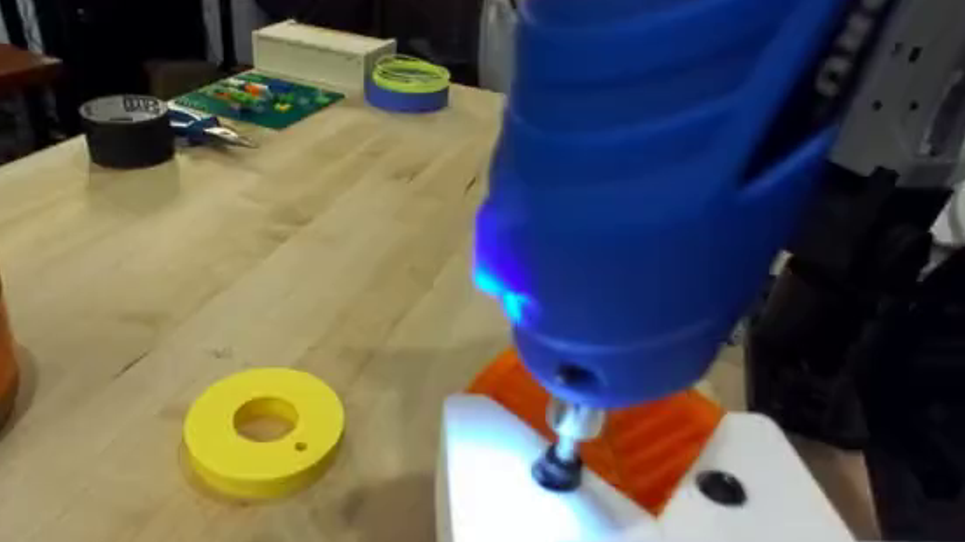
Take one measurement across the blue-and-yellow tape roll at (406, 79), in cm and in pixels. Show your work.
Actual size ≈ 11.1 cm
Opposite edges: (368, 80), (448, 88)
Size in pixels = sqrt((448 - 368)^2 + (88 - 80)^2) = 80 px
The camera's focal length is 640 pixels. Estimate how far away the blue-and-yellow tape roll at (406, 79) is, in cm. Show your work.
Depth = focal length * actual size / size in pixels = 640 * 11.1 / 80 = 88.8 cm
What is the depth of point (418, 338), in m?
0.462
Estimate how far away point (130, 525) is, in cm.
32.1
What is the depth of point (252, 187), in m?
0.644
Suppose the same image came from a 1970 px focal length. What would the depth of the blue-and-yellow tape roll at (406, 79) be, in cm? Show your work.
Depth = focal length * actual size / size in pixels = 1970 * 11.1 / 80 = 273.3 cm
